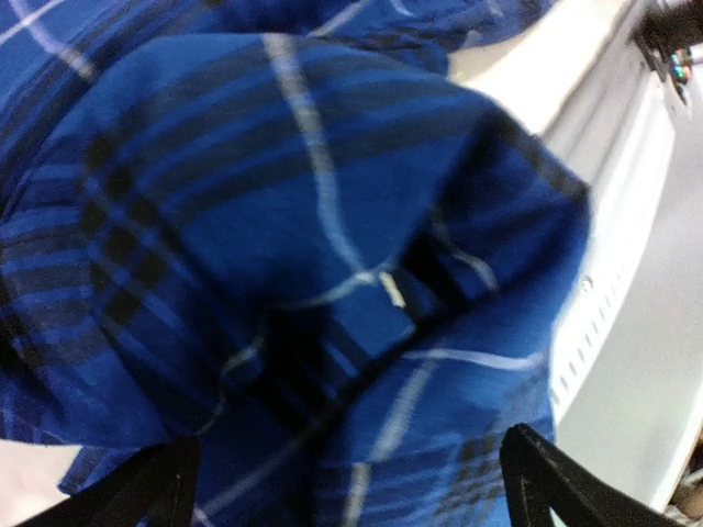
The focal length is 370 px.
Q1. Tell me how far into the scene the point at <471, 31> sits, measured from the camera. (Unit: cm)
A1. 16.7

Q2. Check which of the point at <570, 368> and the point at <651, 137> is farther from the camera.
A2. point at <651, 137>

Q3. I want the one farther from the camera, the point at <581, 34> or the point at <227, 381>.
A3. point at <581, 34>

